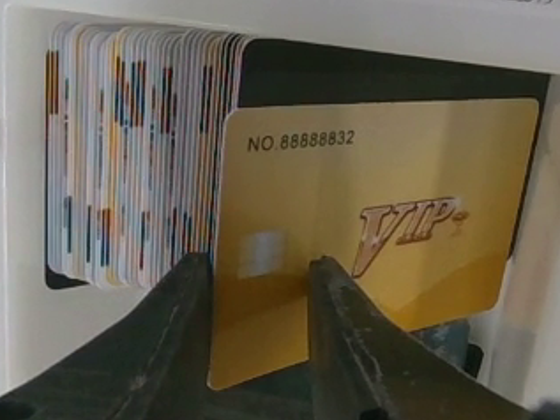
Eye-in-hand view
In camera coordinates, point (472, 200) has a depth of 16.2 centimetres.
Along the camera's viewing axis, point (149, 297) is 11.8 centimetres out.
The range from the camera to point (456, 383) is 8.6 centimetres.
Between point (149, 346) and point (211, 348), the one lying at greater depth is point (211, 348).
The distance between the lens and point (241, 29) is 13.0 centimetres.
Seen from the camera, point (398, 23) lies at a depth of 12.3 centimetres.
